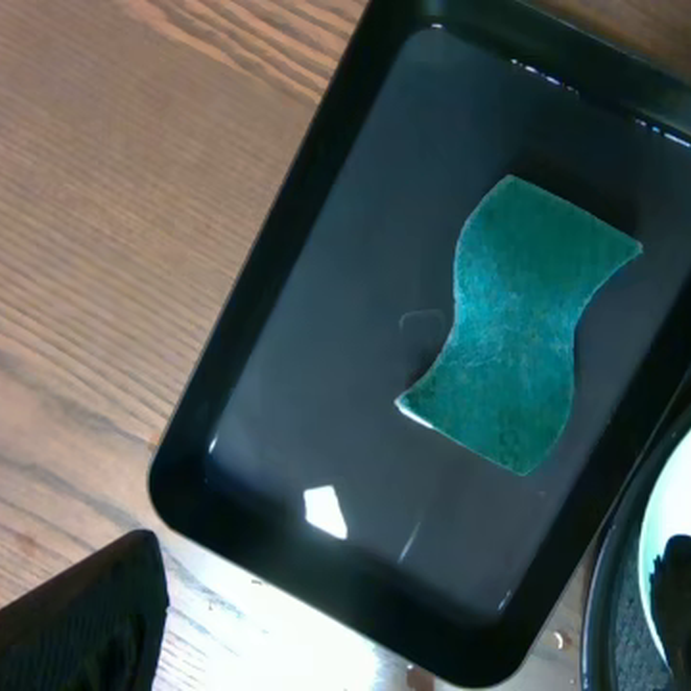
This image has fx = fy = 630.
In the comparison of the green sponge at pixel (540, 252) and the small rectangular tray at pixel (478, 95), the gripper's nearest is the green sponge.
